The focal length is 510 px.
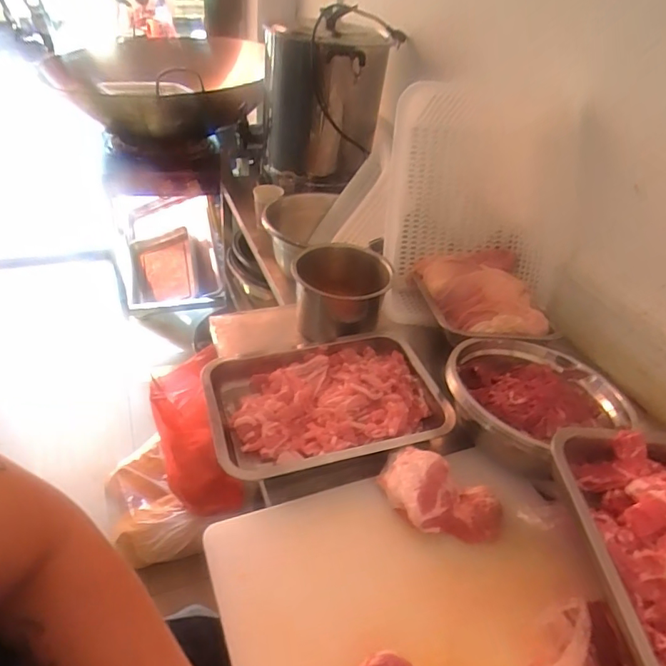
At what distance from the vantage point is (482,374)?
74.6 centimetres

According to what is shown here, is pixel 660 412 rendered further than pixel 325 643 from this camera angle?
Yes

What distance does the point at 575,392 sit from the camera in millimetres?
726

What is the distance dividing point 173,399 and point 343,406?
0.725 meters

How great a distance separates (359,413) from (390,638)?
0.900 feet

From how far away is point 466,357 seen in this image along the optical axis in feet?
2.427

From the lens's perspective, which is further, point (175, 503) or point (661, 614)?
point (175, 503)

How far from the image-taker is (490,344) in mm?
743

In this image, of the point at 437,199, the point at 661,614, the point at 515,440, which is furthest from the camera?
the point at 437,199

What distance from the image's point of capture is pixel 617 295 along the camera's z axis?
86.0 cm

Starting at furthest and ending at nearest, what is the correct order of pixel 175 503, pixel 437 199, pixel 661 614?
1. pixel 175 503
2. pixel 437 199
3. pixel 661 614

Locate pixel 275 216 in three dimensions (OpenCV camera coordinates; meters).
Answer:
(-0.139, -0.283, 1.231)

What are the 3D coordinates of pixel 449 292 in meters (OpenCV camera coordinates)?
(0.189, -0.066, 0.836)

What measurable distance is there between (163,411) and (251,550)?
81.6 centimetres

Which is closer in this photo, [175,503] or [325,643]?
[325,643]

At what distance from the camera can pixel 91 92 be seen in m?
1.520

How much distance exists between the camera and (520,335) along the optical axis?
2.516 ft

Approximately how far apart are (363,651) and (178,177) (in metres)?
1.474

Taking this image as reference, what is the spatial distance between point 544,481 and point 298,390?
0.327 metres

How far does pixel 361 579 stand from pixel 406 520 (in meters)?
0.089

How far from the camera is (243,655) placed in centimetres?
45.5

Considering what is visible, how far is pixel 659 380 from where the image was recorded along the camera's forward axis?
0.785 metres

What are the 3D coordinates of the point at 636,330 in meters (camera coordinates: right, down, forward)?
(0.476, -0.004, 0.817)
